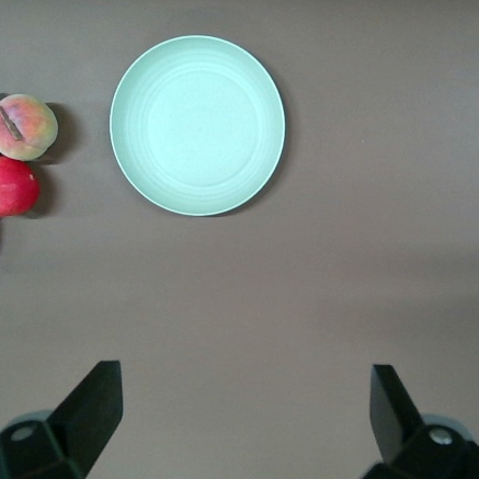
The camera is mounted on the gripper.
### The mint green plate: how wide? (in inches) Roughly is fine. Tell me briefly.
Best guess: 9 in.

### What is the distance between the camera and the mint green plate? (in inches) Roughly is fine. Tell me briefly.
Maybe 22 in.

